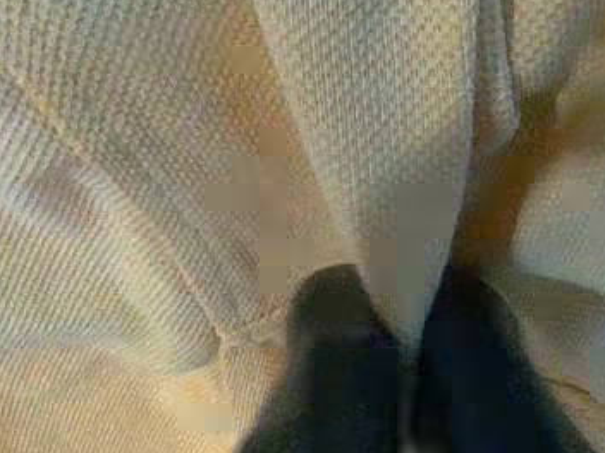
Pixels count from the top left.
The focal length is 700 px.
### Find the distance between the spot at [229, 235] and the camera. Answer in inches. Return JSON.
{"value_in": 3.4}

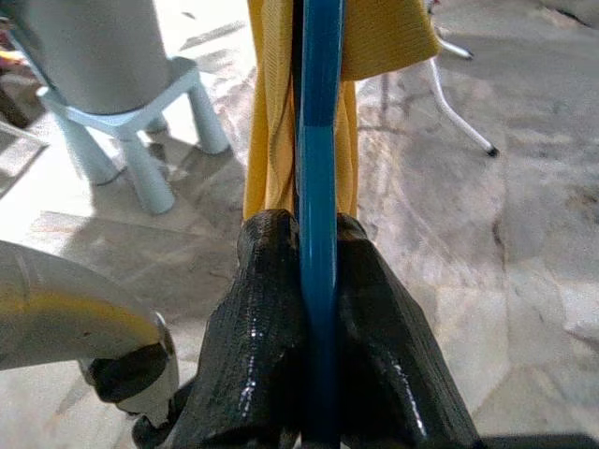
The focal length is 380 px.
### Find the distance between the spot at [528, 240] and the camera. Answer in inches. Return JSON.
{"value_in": 37.0}

